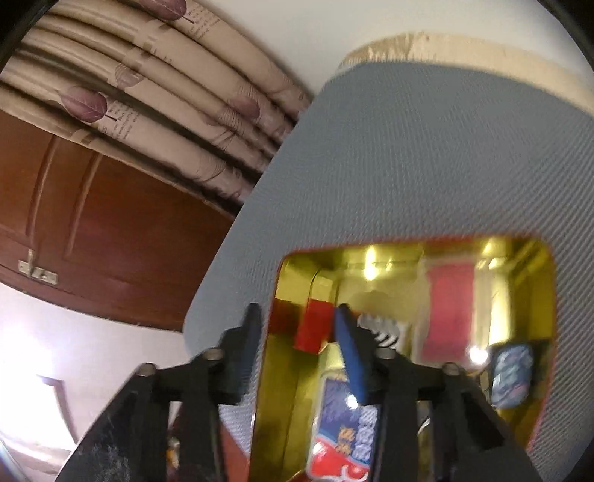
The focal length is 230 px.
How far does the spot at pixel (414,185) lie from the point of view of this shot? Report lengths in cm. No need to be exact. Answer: about 20 centimeters
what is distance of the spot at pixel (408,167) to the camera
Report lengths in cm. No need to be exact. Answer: about 21 centimeters
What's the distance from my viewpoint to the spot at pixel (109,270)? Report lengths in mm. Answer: about 602 millimeters
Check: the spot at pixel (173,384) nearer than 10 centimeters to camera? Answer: yes
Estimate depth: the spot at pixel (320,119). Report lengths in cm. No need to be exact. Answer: about 32 centimeters
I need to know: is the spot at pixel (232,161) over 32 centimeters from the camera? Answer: yes
